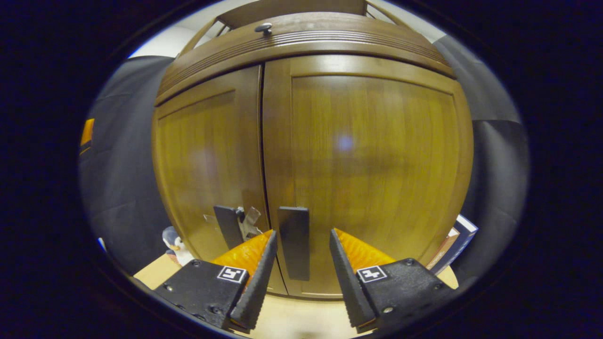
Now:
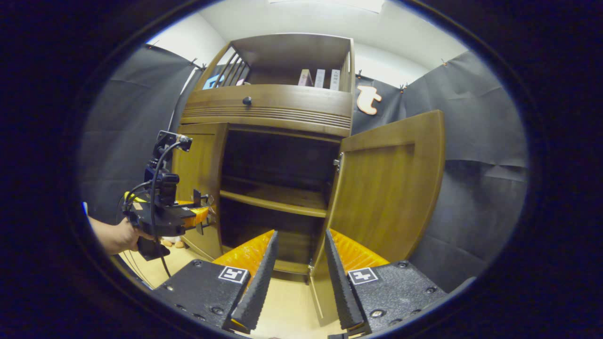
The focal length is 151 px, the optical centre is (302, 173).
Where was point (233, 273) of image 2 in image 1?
on the gripper
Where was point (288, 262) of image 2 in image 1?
hidden
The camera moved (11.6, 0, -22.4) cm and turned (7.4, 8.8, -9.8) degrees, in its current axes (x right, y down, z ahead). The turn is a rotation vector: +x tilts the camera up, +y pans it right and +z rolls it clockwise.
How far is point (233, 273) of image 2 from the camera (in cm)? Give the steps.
Same point in image 1: it moves with the camera, so can't triangulate
Depth by eye ~ 6.1 cm
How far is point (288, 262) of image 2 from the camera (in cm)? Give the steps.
Same point in image 1: hidden, so can't triangulate
Depth by eye ~ 51.8 cm
